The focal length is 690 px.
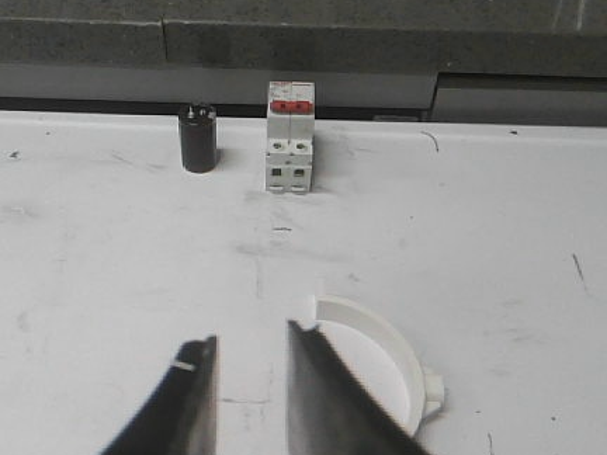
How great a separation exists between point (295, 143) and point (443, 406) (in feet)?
0.69

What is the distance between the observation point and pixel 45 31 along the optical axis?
0.53 m

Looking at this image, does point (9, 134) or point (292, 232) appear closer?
point (292, 232)

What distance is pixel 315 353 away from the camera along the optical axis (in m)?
0.10

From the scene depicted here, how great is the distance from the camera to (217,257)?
493mm

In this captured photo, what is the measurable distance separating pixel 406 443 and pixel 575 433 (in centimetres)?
37.3

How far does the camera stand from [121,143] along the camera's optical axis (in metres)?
0.57

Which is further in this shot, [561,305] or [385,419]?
[561,305]

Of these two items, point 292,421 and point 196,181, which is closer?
point 292,421

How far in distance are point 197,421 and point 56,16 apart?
52.0cm

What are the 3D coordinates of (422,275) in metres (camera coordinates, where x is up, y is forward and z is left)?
(-0.033, 0.491, -0.082)

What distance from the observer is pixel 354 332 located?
457mm

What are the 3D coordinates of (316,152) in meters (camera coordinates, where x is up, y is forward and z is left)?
(0.063, 0.576, -0.011)

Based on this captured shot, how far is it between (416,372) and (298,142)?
0.19m

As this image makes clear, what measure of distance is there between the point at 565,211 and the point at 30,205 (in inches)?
16.01

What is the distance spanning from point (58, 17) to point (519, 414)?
435mm

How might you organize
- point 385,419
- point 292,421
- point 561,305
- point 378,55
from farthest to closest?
point 378,55
point 561,305
point 292,421
point 385,419

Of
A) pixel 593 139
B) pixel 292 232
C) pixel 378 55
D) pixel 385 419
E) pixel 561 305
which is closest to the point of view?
pixel 385 419

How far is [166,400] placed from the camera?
90mm

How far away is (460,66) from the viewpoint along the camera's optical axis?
55.9cm

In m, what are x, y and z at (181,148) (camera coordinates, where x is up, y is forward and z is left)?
(0.063, 0.543, 0.097)

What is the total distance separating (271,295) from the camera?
1.552 feet

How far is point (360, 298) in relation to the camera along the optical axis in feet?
1.56
